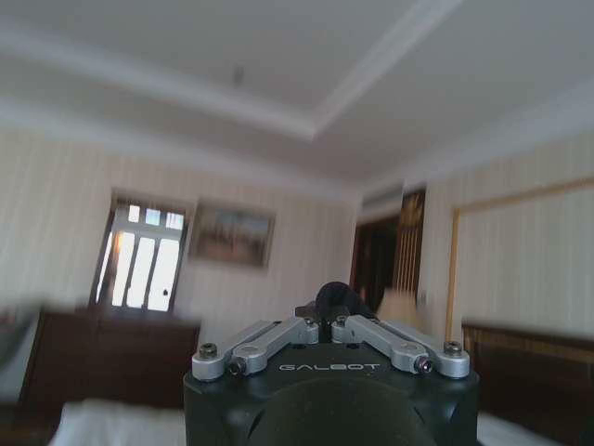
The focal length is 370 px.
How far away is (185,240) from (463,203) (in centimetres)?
243.6

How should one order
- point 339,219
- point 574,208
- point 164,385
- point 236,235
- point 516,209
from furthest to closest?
point 339,219
point 236,235
point 164,385
point 516,209
point 574,208

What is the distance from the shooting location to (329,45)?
2.027 meters

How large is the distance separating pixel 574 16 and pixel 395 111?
101.6 centimetres

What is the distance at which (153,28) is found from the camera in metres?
2.055

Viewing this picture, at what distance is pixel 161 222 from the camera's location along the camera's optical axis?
3410mm

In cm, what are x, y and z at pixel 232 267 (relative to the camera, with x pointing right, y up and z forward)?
(-64.8, -38.5, 361.6)

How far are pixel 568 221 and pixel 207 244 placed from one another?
284.2 centimetres

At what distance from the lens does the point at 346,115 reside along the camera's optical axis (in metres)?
2.528

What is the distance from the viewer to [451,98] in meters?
2.183

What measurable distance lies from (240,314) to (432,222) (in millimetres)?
1975

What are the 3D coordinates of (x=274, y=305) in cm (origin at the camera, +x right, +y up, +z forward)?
(-24.2, -78.3, 371.8)

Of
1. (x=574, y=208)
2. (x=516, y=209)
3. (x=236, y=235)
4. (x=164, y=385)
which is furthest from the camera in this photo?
(x=236, y=235)

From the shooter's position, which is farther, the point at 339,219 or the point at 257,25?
the point at 339,219

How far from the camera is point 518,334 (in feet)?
6.590

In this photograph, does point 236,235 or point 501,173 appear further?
point 236,235

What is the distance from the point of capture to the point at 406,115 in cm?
243.2

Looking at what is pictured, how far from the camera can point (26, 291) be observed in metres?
2.992

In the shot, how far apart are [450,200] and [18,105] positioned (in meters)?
3.555

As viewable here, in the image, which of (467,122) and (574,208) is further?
(467,122)

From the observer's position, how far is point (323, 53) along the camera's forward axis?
2093 millimetres

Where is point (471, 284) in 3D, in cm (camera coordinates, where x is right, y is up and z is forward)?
(116.4, -37.9, 243.5)

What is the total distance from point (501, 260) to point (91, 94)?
10.008 ft
